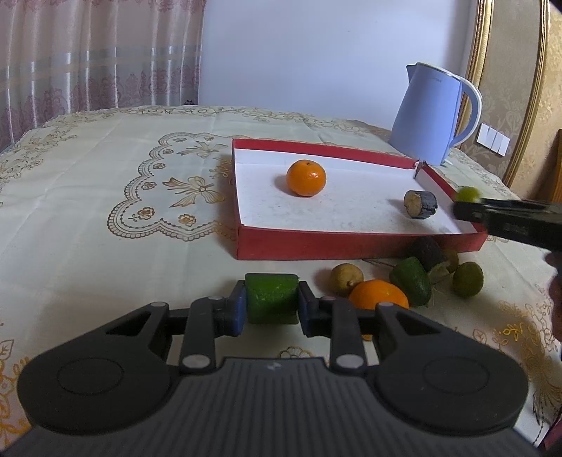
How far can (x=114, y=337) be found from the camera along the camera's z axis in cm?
6.3

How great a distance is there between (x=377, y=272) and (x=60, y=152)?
0.489 meters

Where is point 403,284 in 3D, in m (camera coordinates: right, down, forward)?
(0.104, 0.049, 0.188)

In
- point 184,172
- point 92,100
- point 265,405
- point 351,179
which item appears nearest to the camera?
point 265,405

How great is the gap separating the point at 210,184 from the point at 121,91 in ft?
2.643

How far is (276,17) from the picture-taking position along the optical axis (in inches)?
35.64

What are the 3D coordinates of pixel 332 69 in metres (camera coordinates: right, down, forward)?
(0.257, -0.679, 0.997)

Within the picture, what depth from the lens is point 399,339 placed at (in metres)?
0.066

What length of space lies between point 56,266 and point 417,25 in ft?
4.286

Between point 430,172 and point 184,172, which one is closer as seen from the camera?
point 184,172

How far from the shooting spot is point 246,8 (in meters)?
0.907

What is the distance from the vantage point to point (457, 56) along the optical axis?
2.411ft

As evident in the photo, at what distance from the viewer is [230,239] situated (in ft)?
0.736

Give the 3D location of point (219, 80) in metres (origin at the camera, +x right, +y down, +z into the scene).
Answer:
(-0.273, -0.709, 1.147)

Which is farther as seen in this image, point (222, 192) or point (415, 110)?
point (415, 110)

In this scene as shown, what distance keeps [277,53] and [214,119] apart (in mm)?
771

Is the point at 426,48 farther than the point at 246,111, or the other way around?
the point at 426,48

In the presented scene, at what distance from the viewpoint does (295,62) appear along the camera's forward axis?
101.9 cm

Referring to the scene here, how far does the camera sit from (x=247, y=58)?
3.462 ft

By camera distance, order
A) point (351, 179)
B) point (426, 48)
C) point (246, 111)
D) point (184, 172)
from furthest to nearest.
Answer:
point (426, 48) → point (246, 111) → point (351, 179) → point (184, 172)

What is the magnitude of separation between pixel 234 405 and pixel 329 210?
0.834 ft

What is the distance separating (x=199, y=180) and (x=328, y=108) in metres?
0.998

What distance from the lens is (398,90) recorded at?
0.954m
